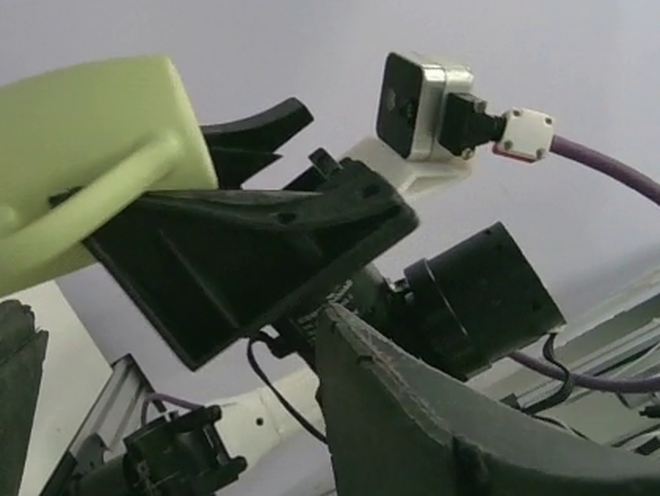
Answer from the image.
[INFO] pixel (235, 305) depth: 24.9 centimeters.
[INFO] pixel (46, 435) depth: 59.4 centimeters.
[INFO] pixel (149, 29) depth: 78.7 centimeters.
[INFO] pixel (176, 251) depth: 23.9 centimeters.
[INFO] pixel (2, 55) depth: 77.0 centimeters.
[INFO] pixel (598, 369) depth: 88.1 centimeters.
